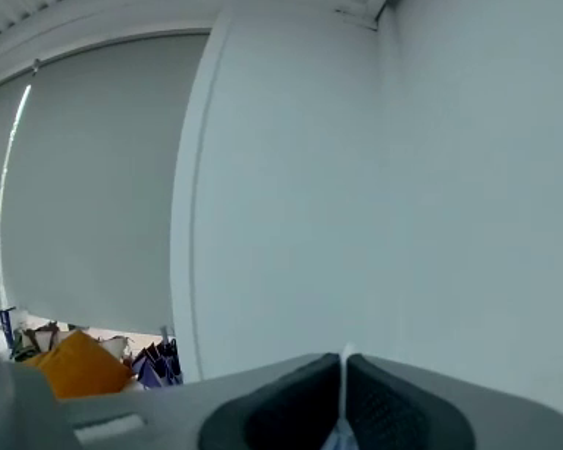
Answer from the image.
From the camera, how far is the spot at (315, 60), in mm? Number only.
1114
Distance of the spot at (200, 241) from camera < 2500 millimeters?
Yes
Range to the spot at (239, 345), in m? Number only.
0.997
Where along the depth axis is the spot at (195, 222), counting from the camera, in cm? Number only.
104.1
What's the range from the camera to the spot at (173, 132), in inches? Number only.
47.3
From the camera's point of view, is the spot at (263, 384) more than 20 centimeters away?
No
